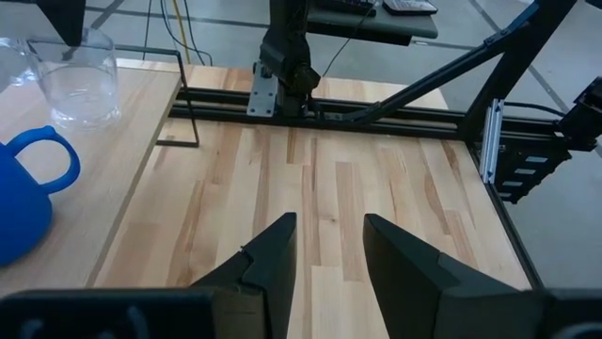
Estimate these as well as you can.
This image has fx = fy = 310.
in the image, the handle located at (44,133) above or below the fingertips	above
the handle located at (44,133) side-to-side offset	210 mm to the left
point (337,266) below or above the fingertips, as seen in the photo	below
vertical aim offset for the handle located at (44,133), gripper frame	5 mm up
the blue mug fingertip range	252 mm
